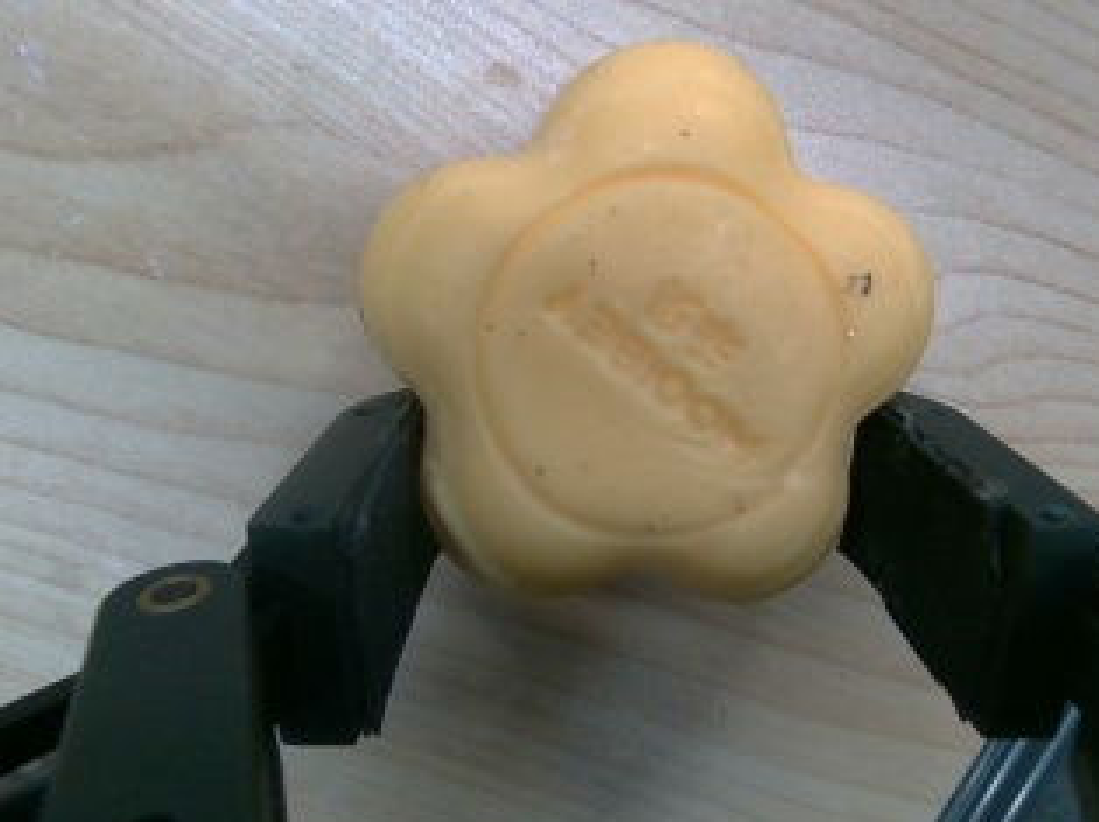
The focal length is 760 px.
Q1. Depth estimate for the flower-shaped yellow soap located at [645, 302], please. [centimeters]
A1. Somewhere near 6.8 centimeters.

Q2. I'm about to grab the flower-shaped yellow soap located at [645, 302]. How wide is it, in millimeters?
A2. Something like 54 millimeters.

